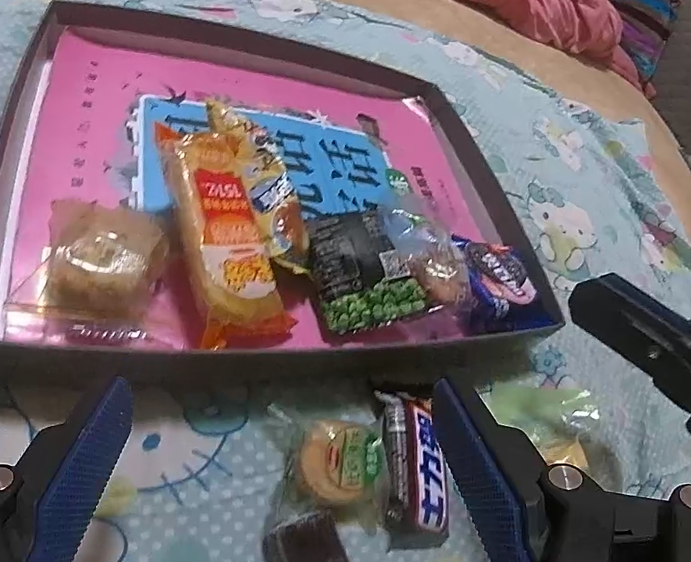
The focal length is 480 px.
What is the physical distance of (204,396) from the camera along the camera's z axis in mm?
185

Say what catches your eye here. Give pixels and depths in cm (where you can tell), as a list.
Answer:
- clear-wrapped pastry (103, 259)
- chocolate bar (416, 470): 19.6 cm
- shallow dark tray (454, 129): 36.4 cm
- green-labelled wrapper (336, 458): 17.5 cm
- orange cake pack (222, 240): 18.2 cm
- small round cookie pack (441, 271): 23.8 cm

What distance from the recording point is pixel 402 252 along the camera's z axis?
0.236 meters

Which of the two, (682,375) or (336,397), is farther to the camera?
(336,397)

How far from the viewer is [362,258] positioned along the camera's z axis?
22.7cm

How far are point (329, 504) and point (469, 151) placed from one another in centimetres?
27.6

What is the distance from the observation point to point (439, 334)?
242 millimetres

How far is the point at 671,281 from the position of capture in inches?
18.91

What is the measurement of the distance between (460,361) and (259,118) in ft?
0.618

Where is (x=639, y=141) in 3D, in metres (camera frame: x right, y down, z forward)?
(0.425, -0.187, 0.574)

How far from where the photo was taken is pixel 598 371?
1.024 ft

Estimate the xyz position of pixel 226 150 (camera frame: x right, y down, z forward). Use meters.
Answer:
(-0.051, -0.057, 0.200)

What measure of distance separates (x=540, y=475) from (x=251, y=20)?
1.317ft

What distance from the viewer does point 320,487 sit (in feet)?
0.555

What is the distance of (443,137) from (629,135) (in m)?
0.407

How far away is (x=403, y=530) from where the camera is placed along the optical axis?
0.638 feet

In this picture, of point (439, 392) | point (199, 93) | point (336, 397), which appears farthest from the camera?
point (199, 93)
